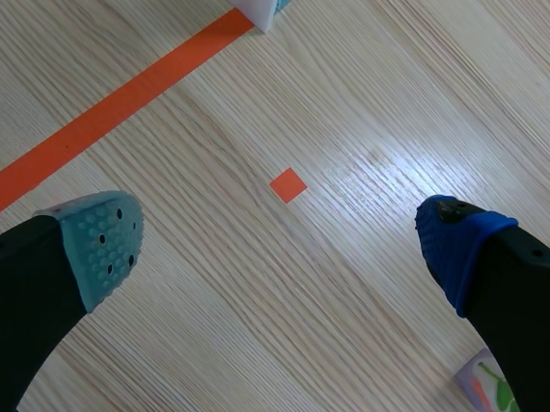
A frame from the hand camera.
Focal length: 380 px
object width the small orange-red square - 1.9 centimeters
